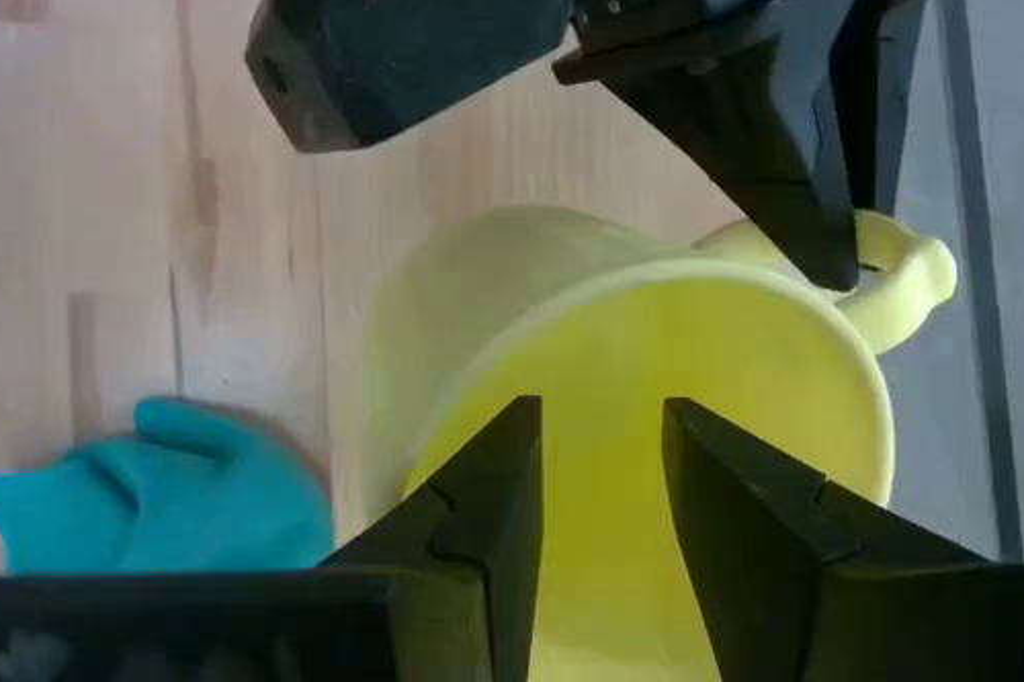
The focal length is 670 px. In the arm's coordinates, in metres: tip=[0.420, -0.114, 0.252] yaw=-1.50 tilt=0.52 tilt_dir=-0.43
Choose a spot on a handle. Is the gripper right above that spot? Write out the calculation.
Handle: pixel (889, 306)
Spot straight below the gripper: (447, 385)
Gap right in the picture ~ 0.050 m
Gap up in the picture ~ 0.021 m
Picture right, in the arm's axes = (cos(yaw), sin(yaw)) = (cos(-1.50), sin(-1.50)) = (0.071, -0.997)
Picture up, in the arm's axes = (-sin(yaw), cos(yaw)) = (0.997, 0.071)
Move = gap right * picture right + gap up * picture up = 0.050 * (0.071, -0.997) + 0.021 * (0.997, 0.071) = (0.024, -0.048) m
New position = tip + move = (0.420, -0.114) + (0.024, -0.048) = (0.444, -0.162) m
Length of the move = sqrt(0.024**2 + (-0.048)**2) = 0.054 m
Lined up (within 0.02 m)? 0.054 >= 0.02, so no
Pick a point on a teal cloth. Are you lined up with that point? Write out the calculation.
Teal cloth: pixel (187, 498)
Spot straight below the gripper: (447, 385)
Gap right in the picture ~ -0.112 m
Gap up in the picture ~ -0.045 m
Picture right, in the arm's axes = (cos(yaw), sin(yaw)) = (cos(-1.50), sin(-1.50)) = (0.071, -0.997)
Picture up, in the arm's axes = (-sin(yaw), cos(yaw)) = (0.997, 0.071)
Move = gap right * picture right + gap up * picture up = -0.112 * (0.071, -0.997) + (-0.045) * (0.997, 0.071) = (-0.053, 0.108) m
New position = tip + move = (0.420, -0.114) + (-0.053, 0.108) = (0.367, -0.006) m
Length of the move = sqrt((-0.053)**2 + 0.108**2) = 0.120 m
Lined up (within 0.02 m)? 0.120 >= 0.02, so no
